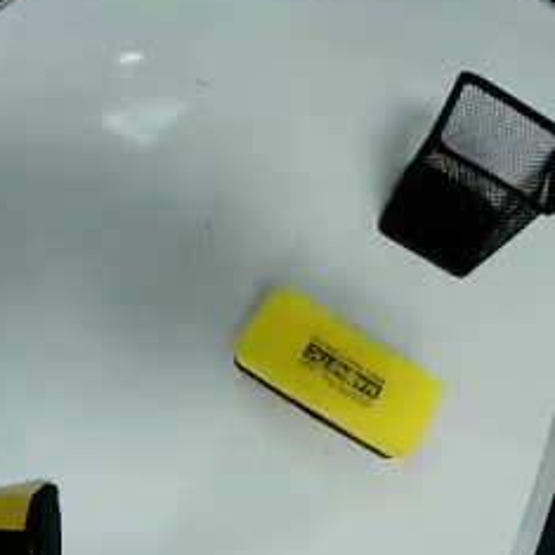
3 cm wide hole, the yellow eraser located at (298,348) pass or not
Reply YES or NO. NO
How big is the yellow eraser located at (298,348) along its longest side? That's around 11.1 cm.
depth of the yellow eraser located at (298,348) Roughly 25.7 cm from the viewpoint.
